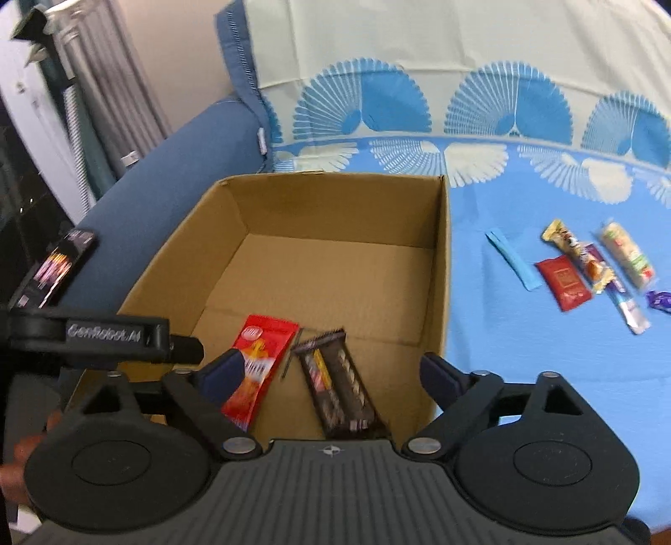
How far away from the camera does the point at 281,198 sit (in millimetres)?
374

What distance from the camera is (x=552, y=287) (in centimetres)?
31.4

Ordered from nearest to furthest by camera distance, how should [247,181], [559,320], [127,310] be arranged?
1. [127,310]
2. [559,320]
3. [247,181]

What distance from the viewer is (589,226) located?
35.6 centimetres

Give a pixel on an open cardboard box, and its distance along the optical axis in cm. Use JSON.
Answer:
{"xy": [336, 201], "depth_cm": 35.3}

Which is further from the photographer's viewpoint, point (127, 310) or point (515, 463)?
point (127, 310)

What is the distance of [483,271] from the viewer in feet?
1.171

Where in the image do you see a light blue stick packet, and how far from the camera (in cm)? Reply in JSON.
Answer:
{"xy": [514, 262], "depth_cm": 35.2}

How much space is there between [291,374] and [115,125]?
0.792 meters

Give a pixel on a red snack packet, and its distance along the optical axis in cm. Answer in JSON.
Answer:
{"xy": [260, 361], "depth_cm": 29.4}

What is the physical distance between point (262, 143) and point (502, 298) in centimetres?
50.3

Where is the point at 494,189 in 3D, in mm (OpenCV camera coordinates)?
(262, -148, 447)

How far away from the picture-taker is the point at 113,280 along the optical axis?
0.940 feet

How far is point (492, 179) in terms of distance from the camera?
1.511 feet

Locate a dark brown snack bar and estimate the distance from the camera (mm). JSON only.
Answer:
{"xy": [340, 394], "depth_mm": 251}

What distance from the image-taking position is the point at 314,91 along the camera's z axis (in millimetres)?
518

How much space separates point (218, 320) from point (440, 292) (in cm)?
25.2

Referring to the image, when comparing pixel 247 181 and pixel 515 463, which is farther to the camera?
pixel 247 181

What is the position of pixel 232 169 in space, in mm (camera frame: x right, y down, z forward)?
(-168, -187, 485)

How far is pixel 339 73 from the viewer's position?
490mm

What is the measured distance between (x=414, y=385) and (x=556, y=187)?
0.430 m
